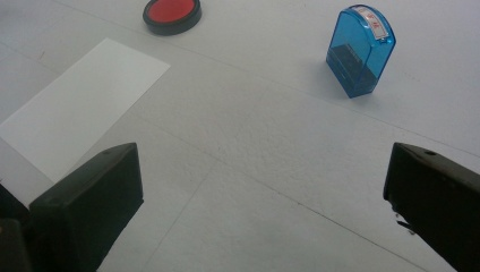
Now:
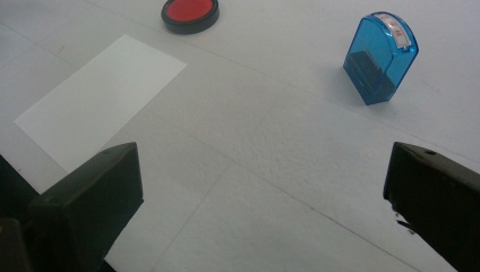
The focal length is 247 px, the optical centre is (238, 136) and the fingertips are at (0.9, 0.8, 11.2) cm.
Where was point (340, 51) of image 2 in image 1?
[321, 46]
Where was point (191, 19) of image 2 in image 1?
[174, 20]
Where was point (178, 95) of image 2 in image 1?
[162, 97]
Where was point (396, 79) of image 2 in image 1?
[377, 71]
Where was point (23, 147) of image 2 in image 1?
[4, 157]
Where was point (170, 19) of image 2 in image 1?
[152, 21]
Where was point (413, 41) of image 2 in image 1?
[390, 32]
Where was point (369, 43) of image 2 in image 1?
[349, 36]
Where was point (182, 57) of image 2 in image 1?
[166, 58]
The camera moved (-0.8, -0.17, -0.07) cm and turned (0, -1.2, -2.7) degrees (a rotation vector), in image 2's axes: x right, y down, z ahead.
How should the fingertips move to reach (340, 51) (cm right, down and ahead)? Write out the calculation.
Match in image 1: (321, 46)
Lens distortion: small
With the camera's turn undone = (321, 46) rotated by (0, 1.2, 2.7) degrees = (331, 49)
Shift in x = 331 − 340 = -9 px, too small to triangulate
Depth by eye ≈ 24.3 cm
Right of the camera = (x − centre x) × depth ÷ focal length = (340 − 238) × 24.3 ÷ 247 = 10.0 cm
Down from the camera = (y − centre y) × depth ÷ focal length = (51 − 136) × 24.3 ÷ 247 = -8.4 cm
From the fingertips = (right, down, depth) − fingertips = (10.0, -8.4, 24.3) − (0.9, 0.8, 11.2) = (9.1, -9.2, 13.1) cm
Between the fingers? no
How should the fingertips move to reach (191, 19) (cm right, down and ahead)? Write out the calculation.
Match in image 1: (174, 20)
Lens distortion: small
With the camera's turn undone = (174, 20) rotated by (0, 1.2, 2.7) degrees = (185, 18)
Shift in x = 185 − 191 = -6 px, too small to triangulate
Depth by eye ≈ 27.5 cm
Right of the camera = (x − centre x) × depth ÷ focal length = (191 − 238) × 27.5 ÷ 247 = -5.2 cm
Down from the camera = (y − centre y) × depth ÷ focal length = (19 − 136) × 27.5 ÷ 247 = -13.0 cm
From the fingertips = (right, down, depth) − fingertips = (-5.2, -13.0, 27.5) − (0.9, 0.8, 11.2) = (-6.1, -13.8, 16.3) cm
Between the fingers? no
